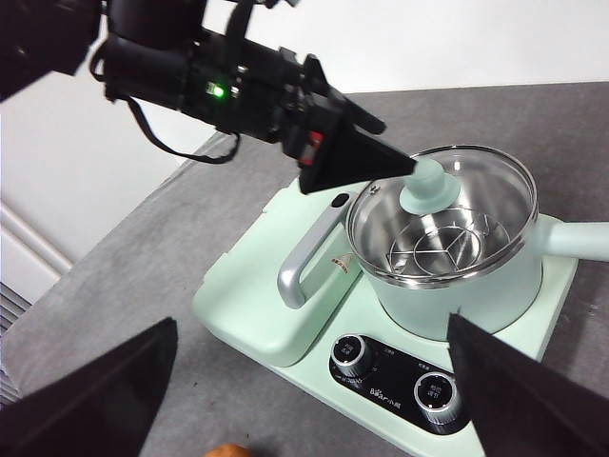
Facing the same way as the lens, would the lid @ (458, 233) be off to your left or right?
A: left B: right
B
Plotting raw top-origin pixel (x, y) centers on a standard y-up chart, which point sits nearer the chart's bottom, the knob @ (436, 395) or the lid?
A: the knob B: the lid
B
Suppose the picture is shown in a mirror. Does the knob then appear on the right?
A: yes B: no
B
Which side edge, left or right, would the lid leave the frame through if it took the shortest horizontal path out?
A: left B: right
B
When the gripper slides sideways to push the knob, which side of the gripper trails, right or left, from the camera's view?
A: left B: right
A
